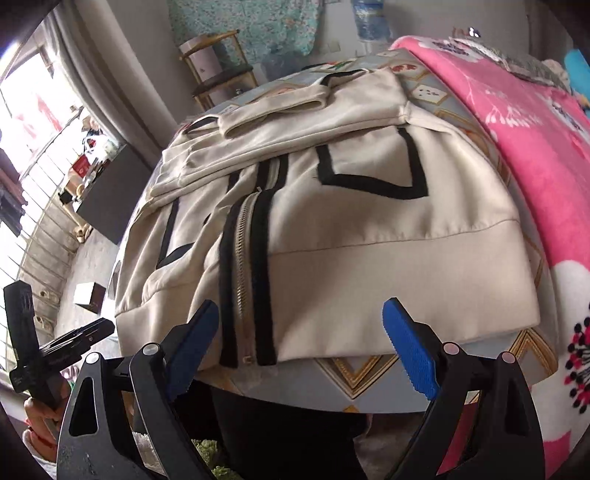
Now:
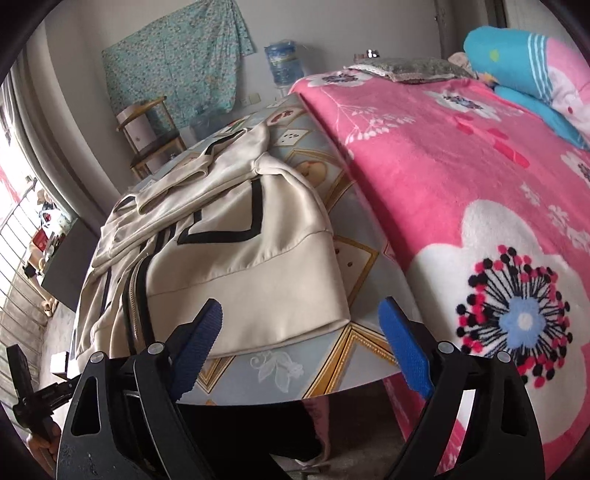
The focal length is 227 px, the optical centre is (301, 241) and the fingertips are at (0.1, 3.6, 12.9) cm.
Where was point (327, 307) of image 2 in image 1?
[530, 310]
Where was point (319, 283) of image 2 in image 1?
[522, 280]
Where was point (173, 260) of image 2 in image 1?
[315, 204]
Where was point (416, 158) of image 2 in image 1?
[561, 169]
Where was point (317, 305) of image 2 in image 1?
[520, 305]
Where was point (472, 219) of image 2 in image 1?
out of view
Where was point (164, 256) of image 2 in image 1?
[301, 197]
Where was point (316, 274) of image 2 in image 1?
[519, 268]
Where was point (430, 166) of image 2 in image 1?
[573, 183]
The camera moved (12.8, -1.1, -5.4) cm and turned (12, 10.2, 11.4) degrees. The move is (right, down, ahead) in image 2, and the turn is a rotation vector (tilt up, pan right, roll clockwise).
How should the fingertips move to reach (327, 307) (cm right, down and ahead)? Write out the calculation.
Same point in image 1: (530, 310)
Lens distortion: too large to triangulate
Depth by eye: about 16.3 cm
Right of the camera: about 1.9 cm
Down from the camera: about 4.9 cm
From the fingertips = (right, down, depth) - fingertips = (1.9, 4.9, 16.3) - (0.1, 3.6, 12.9) = (1.8, 1.3, 3.4) cm
Would the fingertips close on that exact spot? no
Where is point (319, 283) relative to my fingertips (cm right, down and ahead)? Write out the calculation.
Same point in image 1: (522, 280)
Lens distortion: too large to triangulate
Depth by eye: about 17.8 cm
Right of the camera = (x - centre x) * depth / focal length = (319 - 301) * 17.8 / 227 = 1.4 cm
Down from the camera = (y - centre y) * depth / focal length = (283 - 241) * 17.8 / 227 = 3.3 cm
From the fingertips = (right, down, depth) - fingertips = (1.4, 3.3, 17.8) - (0.1, 3.6, 12.9) = (1.3, -0.3, 4.9) cm
Would the fingertips close on that exact spot? no
